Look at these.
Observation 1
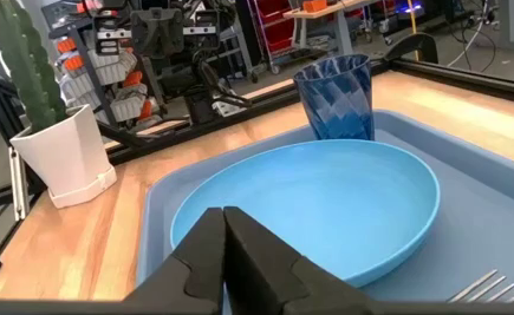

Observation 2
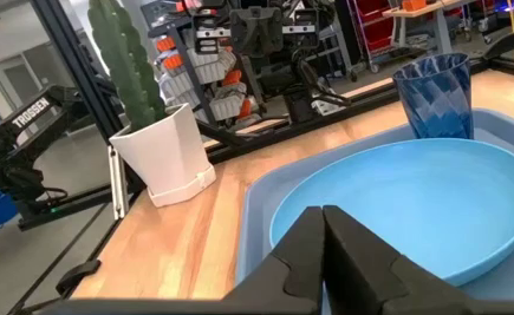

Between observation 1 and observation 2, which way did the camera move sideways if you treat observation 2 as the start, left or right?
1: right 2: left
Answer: 1
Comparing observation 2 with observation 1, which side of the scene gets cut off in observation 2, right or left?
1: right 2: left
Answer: 1
